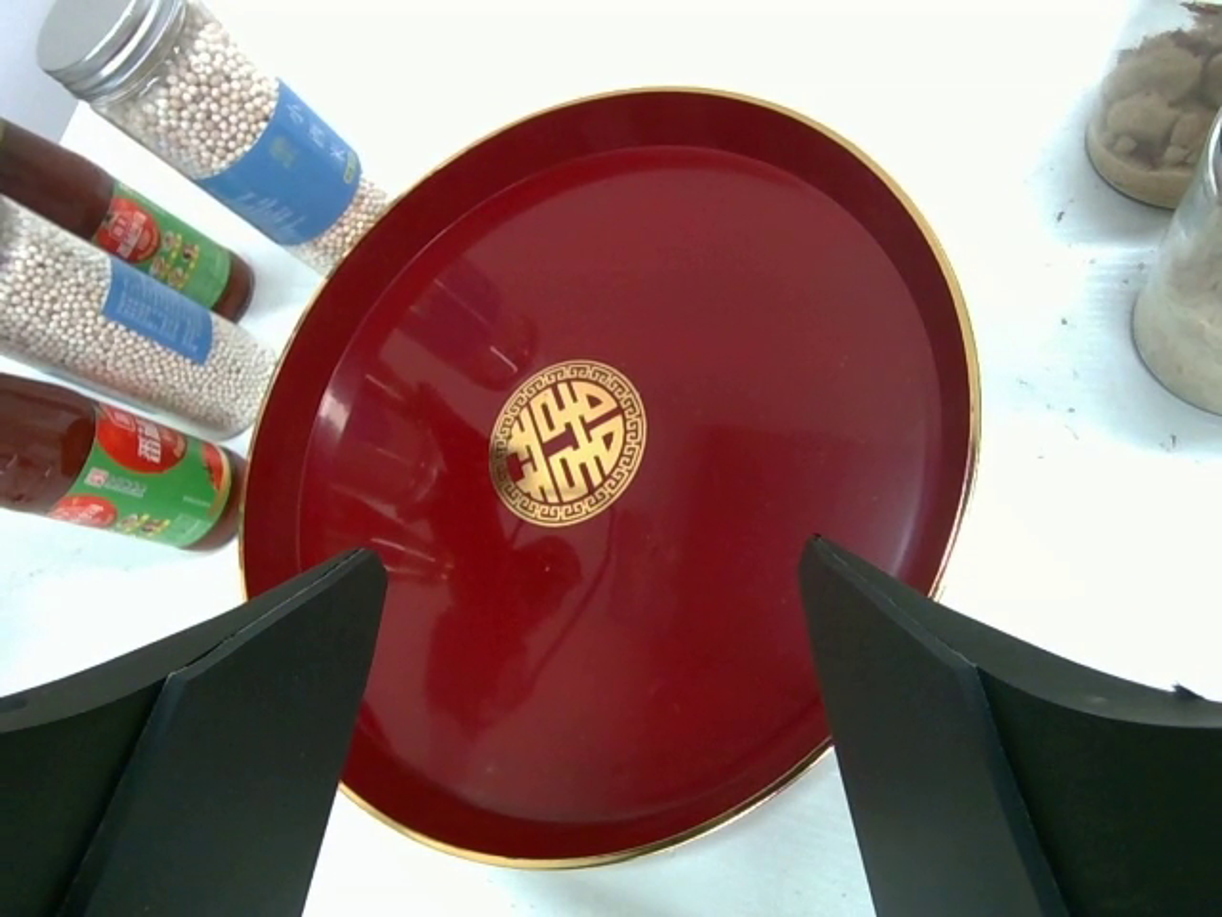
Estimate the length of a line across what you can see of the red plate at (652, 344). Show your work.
Actual span ≈ 29.1 cm
Edges: (376, 813), (831, 134)
Apparent span = sqrt((831 - 376)^2 + (813 - 134)^2) = 817 px
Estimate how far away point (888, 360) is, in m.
0.257
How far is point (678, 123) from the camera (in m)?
0.312
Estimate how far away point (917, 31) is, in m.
0.298
